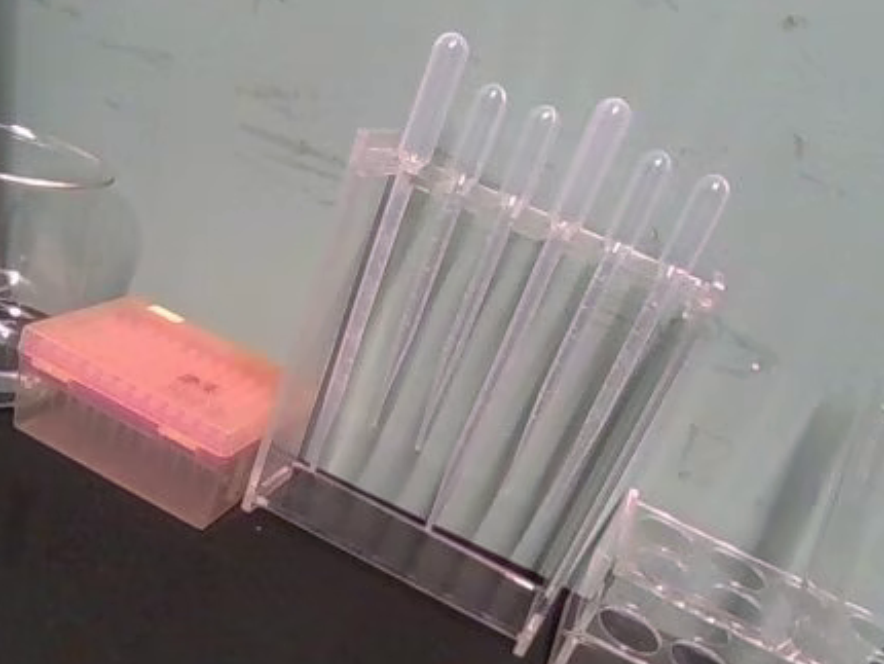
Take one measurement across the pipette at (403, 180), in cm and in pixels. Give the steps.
Actual span ≈ 20.9 cm
Edges: (312, 430), (458, 32)
Apparent span = √((458 − 312)² + (430 − 32)²) = 424 px
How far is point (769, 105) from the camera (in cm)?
33.2
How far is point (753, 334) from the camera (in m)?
0.367
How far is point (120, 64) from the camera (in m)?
0.411
